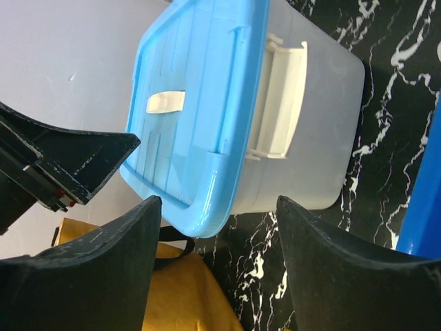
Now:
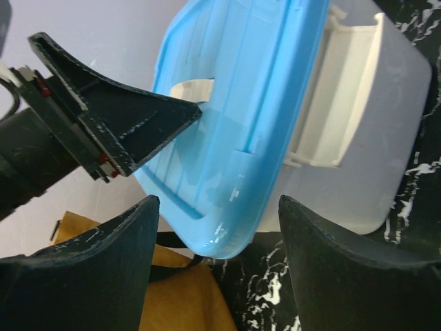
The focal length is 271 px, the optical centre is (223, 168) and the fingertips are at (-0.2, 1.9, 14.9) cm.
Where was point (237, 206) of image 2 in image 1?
[214, 195]
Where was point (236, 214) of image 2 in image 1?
[215, 202]
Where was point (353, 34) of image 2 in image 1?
[289, 54]
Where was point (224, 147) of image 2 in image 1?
[200, 149]
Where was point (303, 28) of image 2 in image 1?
[248, 56]
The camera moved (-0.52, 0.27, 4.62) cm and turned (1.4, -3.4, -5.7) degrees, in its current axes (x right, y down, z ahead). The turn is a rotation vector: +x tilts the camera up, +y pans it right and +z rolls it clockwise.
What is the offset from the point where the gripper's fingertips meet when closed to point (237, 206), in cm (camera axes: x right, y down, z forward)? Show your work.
Same point in image 1: (214, 195)
Lens distortion: small, but there's too little parallax to triangulate reliably
Depth by eye ≈ 15.4 cm
Right of the camera = (x − centre x) × depth / focal length = (237 − 223) × 15.4 / 271 = 0.8 cm
Down from the camera = (y − centre y) × depth / focal length = (206 − 168) × 15.4 / 271 = 2.2 cm
Offset = (right, down, depth) − fingertips = (0.8, 2.2, 15.4) − (-0.2, 1.9, 14.9) = (1.0, 0.3, 0.5) cm
Would the fingertips close on that exact spot? yes
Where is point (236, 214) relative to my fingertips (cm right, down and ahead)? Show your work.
Same point in image 1: (215, 202)
Lens distortion: small
Without the rotation = (215, 202) rotated by (-1.4, 3.4, 5.7) degrees = (227, 209)
Disparity in x = 227 − 236 = -9 px, too small to triangulate
Depth by eye ≈ 15.5 cm
Right of the camera = (x − centre x) × depth / focal length = (236 − 223) × 15.5 / 271 = 0.7 cm
Down from the camera = (y − centre y) × depth / focal length = (214 − 168) × 15.5 / 271 = 2.6 cm
Offset = (right, down, depth) − fingertips = (0.7, 2.6, 15.5) − (-0.2, 1.9, 14.9) = (0.9, 0.7, 0.6) cm
Would the fingertips close on that exact spot? yes
